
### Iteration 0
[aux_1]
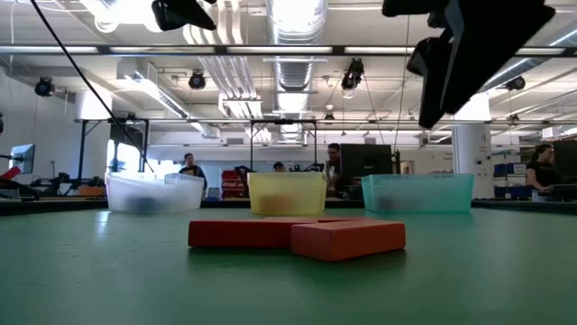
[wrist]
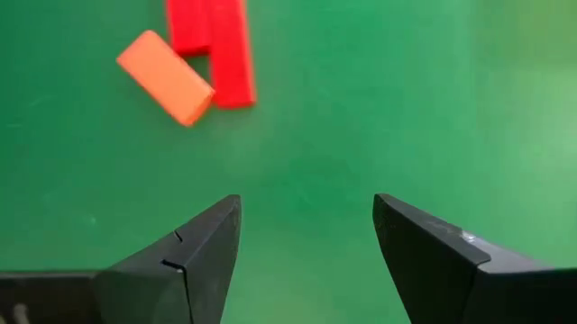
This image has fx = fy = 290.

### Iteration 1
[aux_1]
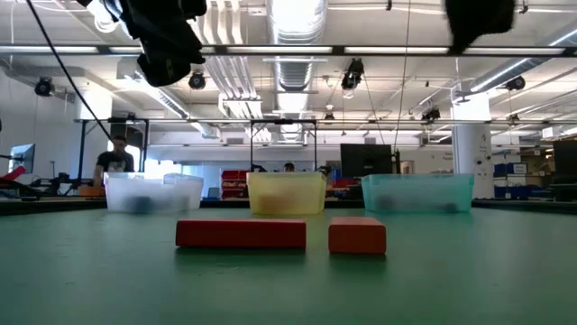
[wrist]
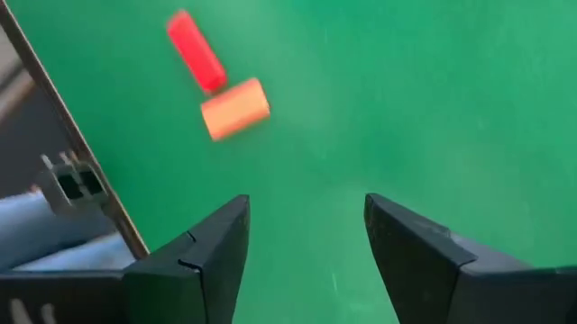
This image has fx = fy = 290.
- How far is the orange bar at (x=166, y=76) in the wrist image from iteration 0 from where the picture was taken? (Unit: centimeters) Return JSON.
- {"result_cm": 20.7}
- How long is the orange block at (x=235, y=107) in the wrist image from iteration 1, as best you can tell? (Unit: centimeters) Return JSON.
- {"result_cm": 7.1}
